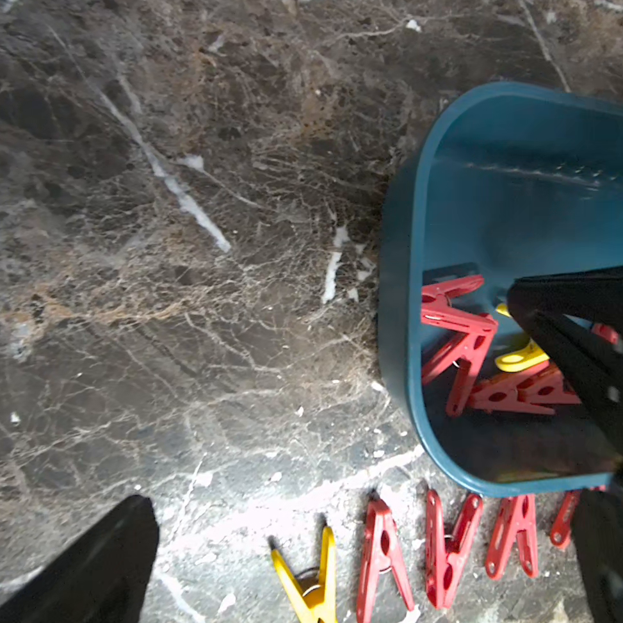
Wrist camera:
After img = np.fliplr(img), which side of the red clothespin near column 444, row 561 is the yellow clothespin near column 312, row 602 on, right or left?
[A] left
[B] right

[B] right

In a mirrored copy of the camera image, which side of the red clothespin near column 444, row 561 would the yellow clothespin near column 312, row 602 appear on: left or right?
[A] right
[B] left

[A] right

